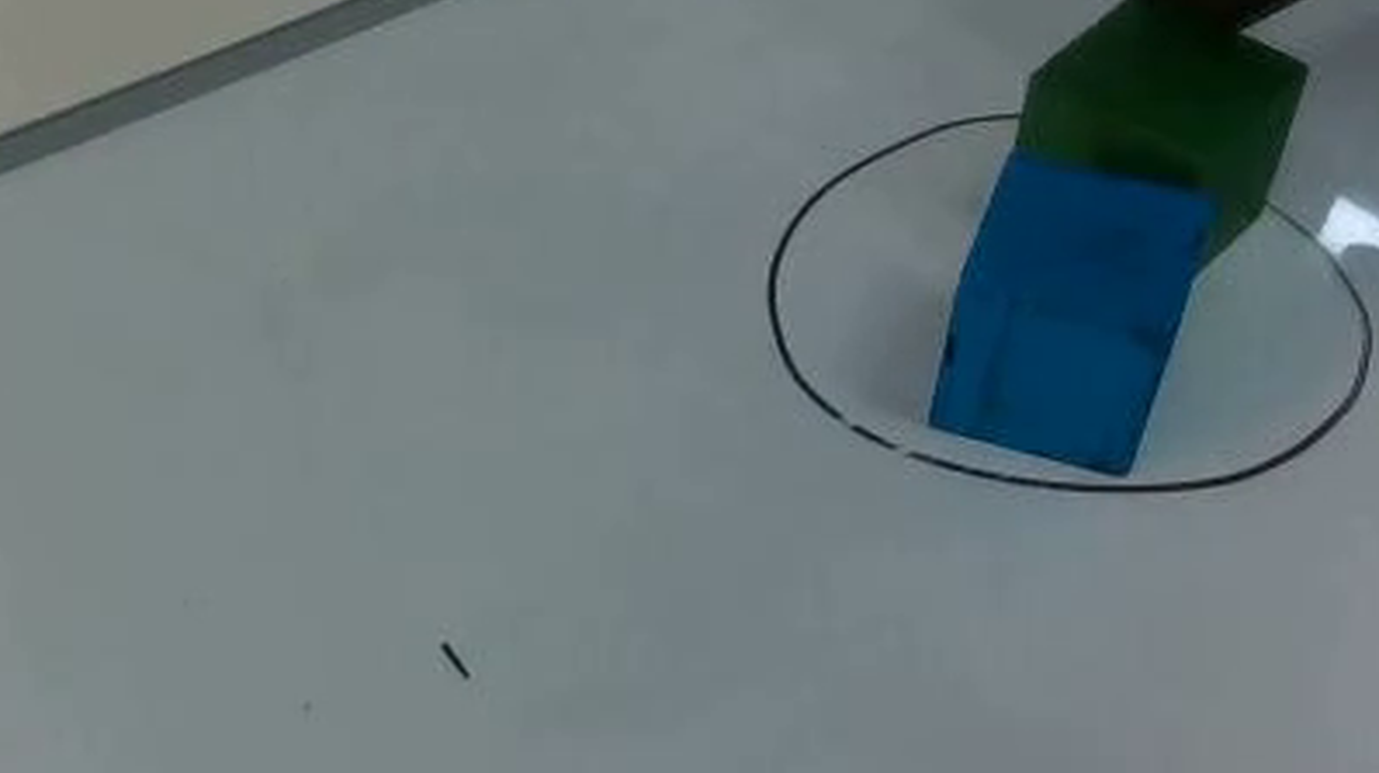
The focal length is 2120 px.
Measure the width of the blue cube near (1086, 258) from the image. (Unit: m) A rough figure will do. 0.05 meters.
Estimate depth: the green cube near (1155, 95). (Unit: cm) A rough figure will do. 52 centimeters.
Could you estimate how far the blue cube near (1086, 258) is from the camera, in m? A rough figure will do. 0.49 meters.
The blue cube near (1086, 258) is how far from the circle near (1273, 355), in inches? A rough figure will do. 3 inches.
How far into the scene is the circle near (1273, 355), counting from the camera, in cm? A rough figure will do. 54 centimeters.
